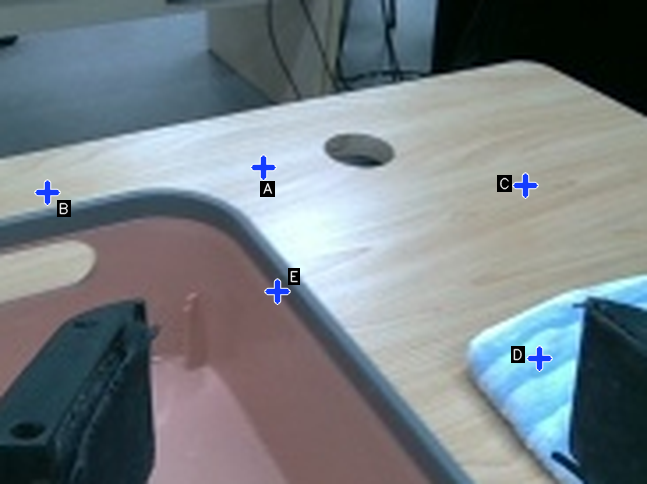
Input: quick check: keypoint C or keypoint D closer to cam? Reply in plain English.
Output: Keypoint D is nearer the lens.
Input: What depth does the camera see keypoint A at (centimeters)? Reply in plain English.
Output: Approximately 51.8 cm.
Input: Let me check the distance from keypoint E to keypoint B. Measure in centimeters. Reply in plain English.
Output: Best guess: 24.9 cm.
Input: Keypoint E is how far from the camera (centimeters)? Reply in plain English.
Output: Roughly 28.2 cm.
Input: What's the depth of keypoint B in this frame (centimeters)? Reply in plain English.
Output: Looks like 47.1 cm.
